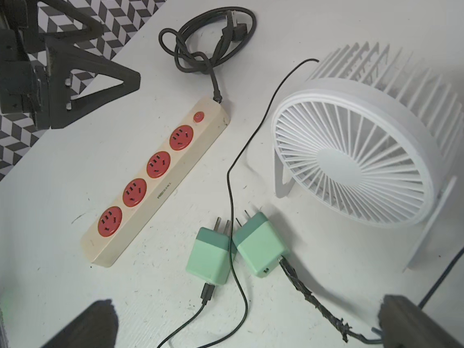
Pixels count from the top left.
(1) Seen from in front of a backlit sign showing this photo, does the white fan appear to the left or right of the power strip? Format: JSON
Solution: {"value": "right"}
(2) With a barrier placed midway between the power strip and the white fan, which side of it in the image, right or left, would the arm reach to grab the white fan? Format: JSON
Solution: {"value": "right"}
